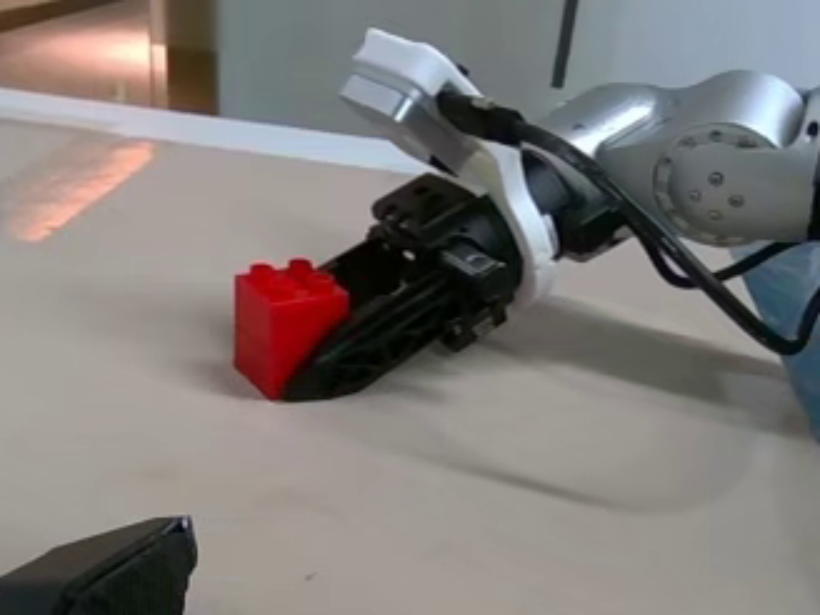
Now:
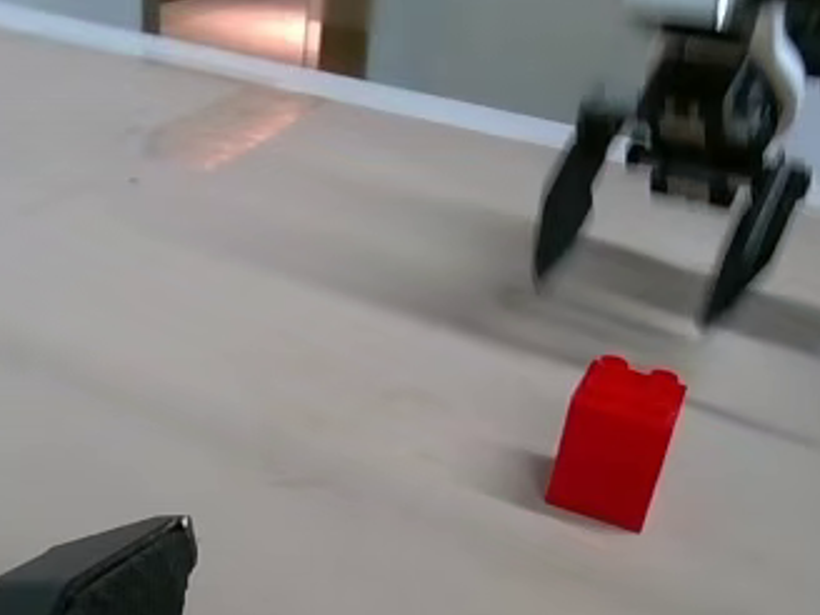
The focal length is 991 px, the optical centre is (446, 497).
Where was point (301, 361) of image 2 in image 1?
[161, 469]
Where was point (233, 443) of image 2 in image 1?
hidden
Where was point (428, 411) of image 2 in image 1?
[311, 514]
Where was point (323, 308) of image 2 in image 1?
[182, 398]
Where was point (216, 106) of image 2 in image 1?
[48, 161]
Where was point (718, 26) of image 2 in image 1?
moved
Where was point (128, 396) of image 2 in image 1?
out of view
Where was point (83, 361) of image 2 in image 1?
out of view
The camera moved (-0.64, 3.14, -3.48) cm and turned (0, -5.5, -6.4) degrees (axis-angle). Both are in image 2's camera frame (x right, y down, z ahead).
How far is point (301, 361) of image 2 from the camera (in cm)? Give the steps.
Same point in image 1: (161, 469)
Lens distortion: small
With the camera's turn undone = (161, 469) rotated by (0, 5.5, 6.4) degrees = (266, 444)
Disparity in y = 444 - 361 = 83 px
Pixels from centre = 444 - 497 = -53 px
Depth = (focal length · move down - pixels from centre · move ahead) / disparity = (991 · 3.14 - (-53) · (-3.48)) / 83 = (3111.74 - 184.44) / 83 = 2927.3 / 83 = 35.3 cm
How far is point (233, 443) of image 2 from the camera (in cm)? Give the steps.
Same point in image 1: hidden, so can't triangulate
Depth ≈ 30.3 cm
